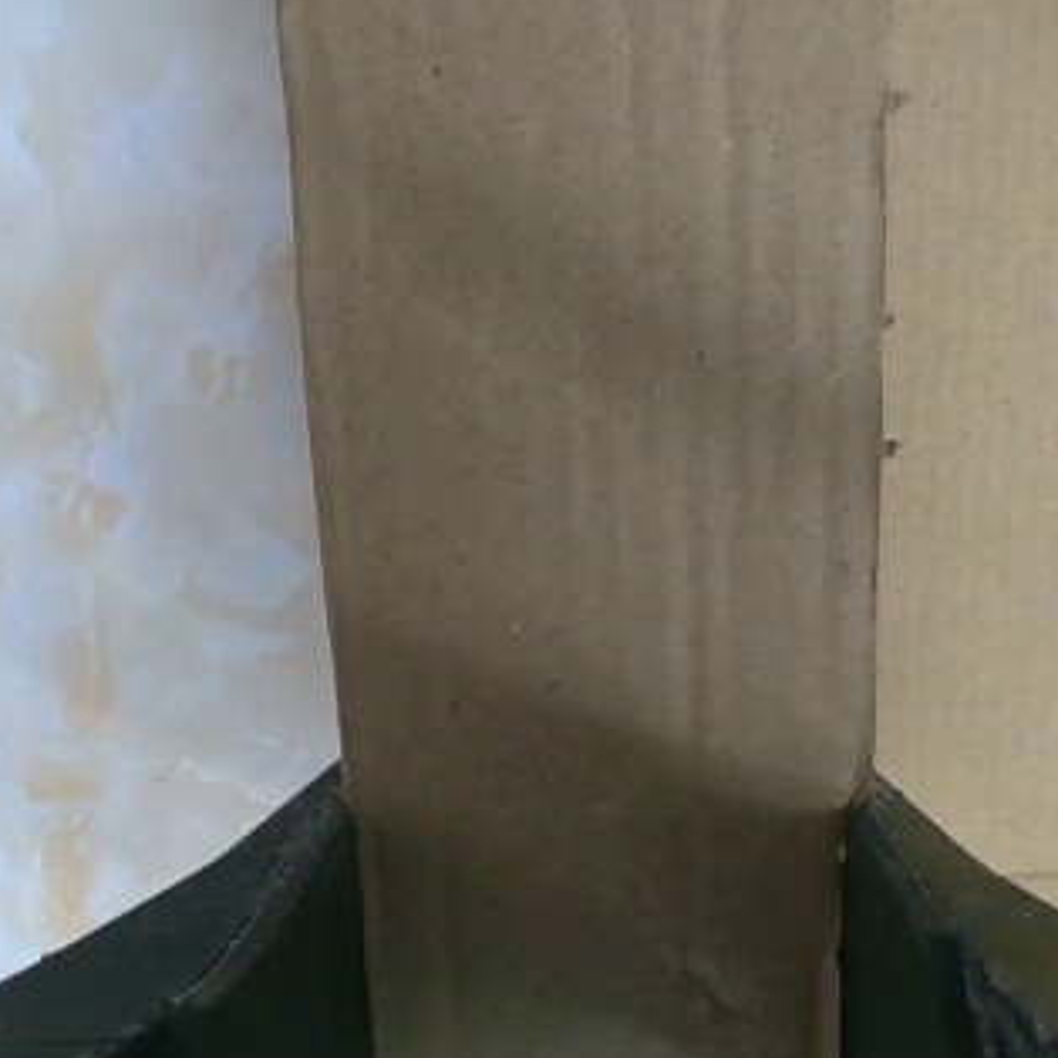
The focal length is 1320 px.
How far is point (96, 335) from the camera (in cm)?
19.6
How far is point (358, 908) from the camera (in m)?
0.12
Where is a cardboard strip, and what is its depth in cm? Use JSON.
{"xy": [584, 38], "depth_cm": 10.4}
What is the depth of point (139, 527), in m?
0.20
